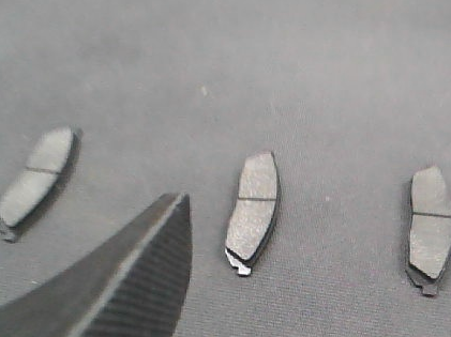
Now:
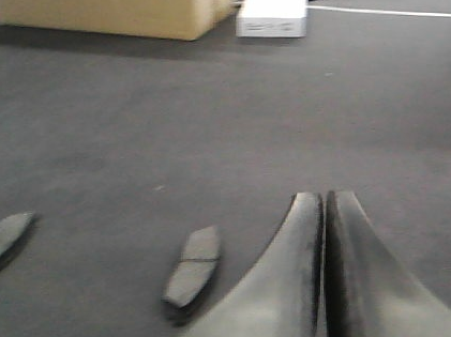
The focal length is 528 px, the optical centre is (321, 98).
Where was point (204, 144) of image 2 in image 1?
[247, 26]
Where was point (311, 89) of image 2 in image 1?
out of view
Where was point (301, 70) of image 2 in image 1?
out of view
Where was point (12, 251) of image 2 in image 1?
[60, 183]
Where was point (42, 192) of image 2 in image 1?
[78, 95]
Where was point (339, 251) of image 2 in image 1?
on the gripper
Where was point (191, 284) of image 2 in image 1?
[253, 229]
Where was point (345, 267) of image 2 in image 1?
on the gripper
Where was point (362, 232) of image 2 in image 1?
on the gripper
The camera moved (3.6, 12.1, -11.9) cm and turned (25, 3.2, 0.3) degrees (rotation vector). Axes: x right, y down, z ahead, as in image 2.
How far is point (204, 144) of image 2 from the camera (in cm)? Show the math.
Match in image 1: (247, 26)
Lens distortion: small
Without the rotation = (247, 26) rotated by (-25, -3.2, -0.3) degrees = (213, 263)
Shift in y = 263 - 144 = 119 px
Pixels from centre = 263 - 98 = 165 px
Depth = (focal length * move down - pixels from centre * move ahead) / shift = (528 * 12.1 - 165 * (-11.9)) / 119 = (6388.8 - (-1963.5)) / 119 = 8352.3 / 119 = 70.2 cm
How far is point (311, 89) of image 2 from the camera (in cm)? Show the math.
Match in image 1: out of view, so can't triangulate
Estimated depth ~ 89.7 cm
